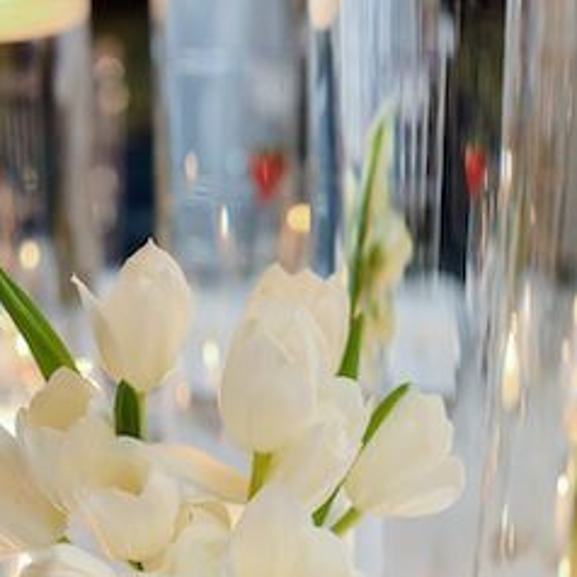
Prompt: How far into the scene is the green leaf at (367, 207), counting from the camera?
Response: ~1181 mm

